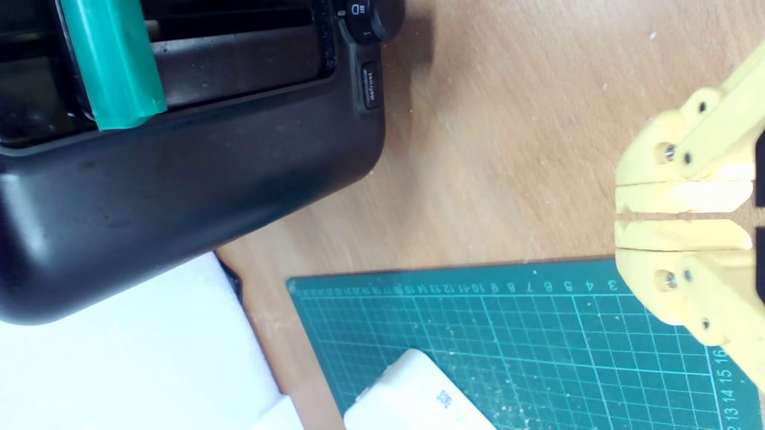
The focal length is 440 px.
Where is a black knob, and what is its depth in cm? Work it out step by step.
Position in the image: (381, 24)
Edges: (346, 21), (403, 21)
Span in pixels = 403 - 346 = 57 px
Real span ~ 3.7 cm
Depth = focal length * real span / span in pixels = 440 * 3.7 / 57 = 28.6 cm
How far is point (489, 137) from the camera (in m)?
0.32
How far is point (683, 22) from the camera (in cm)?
22.6
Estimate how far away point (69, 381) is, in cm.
48.7
